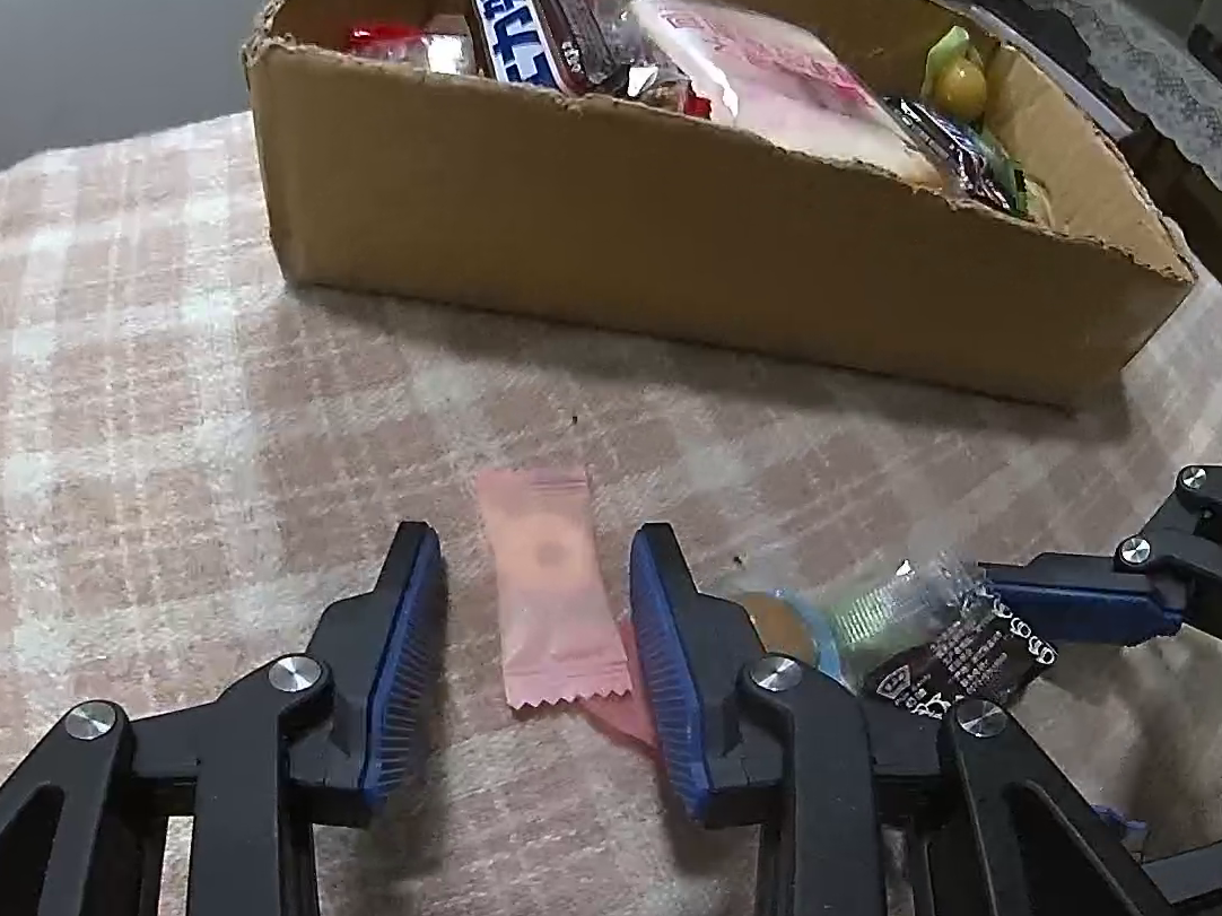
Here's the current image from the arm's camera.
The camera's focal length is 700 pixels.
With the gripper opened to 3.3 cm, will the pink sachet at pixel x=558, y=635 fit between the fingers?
Yes

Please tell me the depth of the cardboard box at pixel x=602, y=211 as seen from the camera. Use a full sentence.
The estimated depth of the cardboard box at pixel x=602, y=211 from the camera is 13.5 cm.

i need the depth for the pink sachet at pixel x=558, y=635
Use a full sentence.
The pink sachet at pixel x=558, y=635 sits 11.5 cm from the camera.

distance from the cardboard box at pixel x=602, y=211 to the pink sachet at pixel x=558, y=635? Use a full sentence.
The pink sachet at pixel x=558, y=635 lies at a distance from the cardboard box at pixel x=602, y=211 of about 8.0 cm.

